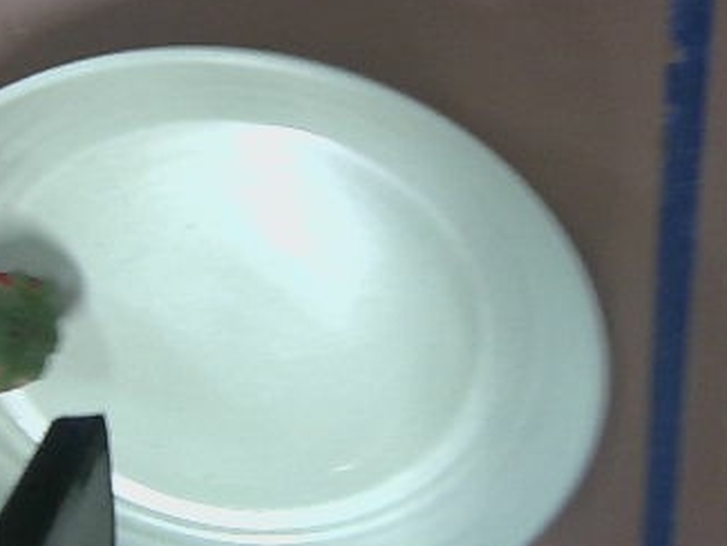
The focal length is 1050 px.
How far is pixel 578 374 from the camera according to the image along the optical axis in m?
0.27

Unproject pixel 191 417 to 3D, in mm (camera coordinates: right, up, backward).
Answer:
(-50, -42, -307)

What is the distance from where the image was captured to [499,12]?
0.761 ft

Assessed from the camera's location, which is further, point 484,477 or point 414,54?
point 484,477

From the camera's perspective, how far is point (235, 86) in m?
0.23

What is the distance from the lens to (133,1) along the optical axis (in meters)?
0.24

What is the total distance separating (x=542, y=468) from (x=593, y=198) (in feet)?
0.26

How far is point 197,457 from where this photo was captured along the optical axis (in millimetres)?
316

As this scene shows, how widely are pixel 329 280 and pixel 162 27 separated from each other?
78mm

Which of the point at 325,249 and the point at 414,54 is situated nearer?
the point at 414,54

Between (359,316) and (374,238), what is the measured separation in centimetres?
2.6

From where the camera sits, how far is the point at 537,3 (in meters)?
0.23

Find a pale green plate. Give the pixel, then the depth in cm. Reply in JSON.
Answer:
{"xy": [332, 298], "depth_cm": 27.7}

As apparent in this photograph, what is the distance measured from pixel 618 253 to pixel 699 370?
0.05 meters

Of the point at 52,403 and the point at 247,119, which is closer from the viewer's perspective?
the point at 247,119

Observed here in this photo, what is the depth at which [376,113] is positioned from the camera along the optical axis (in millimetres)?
230

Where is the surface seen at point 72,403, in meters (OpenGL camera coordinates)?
(-0.085, -0.038, -0.307)

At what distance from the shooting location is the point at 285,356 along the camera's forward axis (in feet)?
0.95
